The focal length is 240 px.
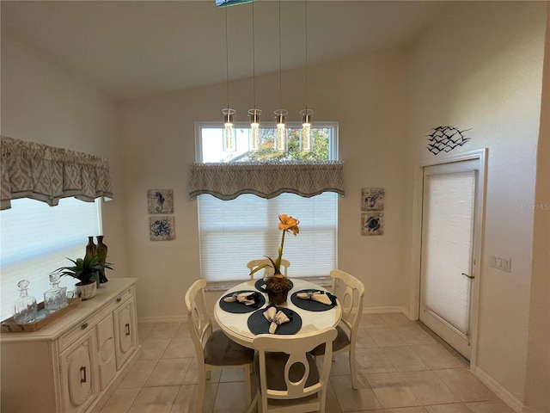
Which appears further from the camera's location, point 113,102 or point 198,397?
point 113,102

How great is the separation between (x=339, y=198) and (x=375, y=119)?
44.6 inches

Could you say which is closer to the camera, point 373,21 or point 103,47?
point 103,47

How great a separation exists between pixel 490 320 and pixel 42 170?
370 centimetres

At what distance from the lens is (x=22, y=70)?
174cm

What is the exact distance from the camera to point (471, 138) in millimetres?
2236

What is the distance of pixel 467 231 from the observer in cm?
239

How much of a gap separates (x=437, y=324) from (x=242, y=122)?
3380 mm

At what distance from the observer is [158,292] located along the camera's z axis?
10.6 ft

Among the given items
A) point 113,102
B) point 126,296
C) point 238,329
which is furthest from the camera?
point 113,102

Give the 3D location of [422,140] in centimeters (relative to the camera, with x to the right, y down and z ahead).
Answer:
(176, -79, 293)

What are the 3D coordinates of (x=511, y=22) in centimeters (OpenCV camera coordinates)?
(180, -139, 185)

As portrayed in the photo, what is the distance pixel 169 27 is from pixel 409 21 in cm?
245

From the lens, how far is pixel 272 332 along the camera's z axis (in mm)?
1605

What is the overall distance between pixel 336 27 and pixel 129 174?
2892mm

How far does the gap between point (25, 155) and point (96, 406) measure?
6.29 ft

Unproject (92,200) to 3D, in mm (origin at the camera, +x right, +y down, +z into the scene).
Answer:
(-1685, -59, 2256)

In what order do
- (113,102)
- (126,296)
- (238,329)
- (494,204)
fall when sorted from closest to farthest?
(238,329), (494,204), (126,296), (113,102)

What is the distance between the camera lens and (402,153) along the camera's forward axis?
3.26 meters

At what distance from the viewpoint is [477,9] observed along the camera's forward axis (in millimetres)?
2174

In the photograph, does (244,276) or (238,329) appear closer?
(238,329)

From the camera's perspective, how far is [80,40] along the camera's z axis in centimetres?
188

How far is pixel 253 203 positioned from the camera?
10.6 ft
